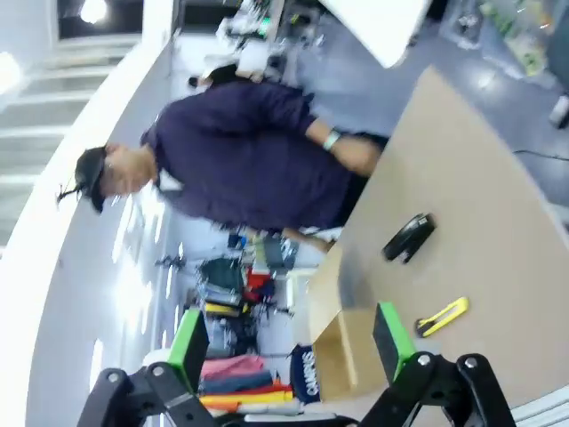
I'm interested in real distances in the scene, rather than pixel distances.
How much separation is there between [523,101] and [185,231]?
19.920ft

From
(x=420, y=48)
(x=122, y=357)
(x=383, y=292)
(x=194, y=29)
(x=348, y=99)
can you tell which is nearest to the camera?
(x=383, y=292)

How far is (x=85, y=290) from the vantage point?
278.3 cm

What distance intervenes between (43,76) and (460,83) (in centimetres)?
512.6

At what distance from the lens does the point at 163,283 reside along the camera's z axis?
5589mm

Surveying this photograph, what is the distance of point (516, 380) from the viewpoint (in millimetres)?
319

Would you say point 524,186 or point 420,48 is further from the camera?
point 420,48

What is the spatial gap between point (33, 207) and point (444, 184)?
301.5 cm

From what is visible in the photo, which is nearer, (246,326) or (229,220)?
(229,220)

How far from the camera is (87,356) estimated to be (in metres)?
2.685

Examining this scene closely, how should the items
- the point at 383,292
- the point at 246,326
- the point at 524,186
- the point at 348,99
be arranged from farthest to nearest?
the point at 246,326 → the point at 348,99 → the point at 383,292 → the point at 524,186

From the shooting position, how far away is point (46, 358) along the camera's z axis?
1.858 m

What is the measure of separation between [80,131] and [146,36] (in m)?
2.433

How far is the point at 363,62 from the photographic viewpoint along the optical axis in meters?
2.467

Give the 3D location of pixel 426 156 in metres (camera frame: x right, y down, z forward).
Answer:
(0.269, -0.122, 0.571)

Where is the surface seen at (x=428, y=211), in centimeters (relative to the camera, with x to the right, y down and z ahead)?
(26.5, -1.6, 56.0)

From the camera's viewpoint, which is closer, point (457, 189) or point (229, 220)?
point (457, 189)

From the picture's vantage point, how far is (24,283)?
188.2cm

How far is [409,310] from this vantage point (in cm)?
59.6

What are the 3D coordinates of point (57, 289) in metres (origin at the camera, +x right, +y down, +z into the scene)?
(-1.907, 0.580, 2.189)

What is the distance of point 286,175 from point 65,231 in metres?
2.310

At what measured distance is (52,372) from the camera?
74.99 inches

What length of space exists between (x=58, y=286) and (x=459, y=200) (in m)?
2.847
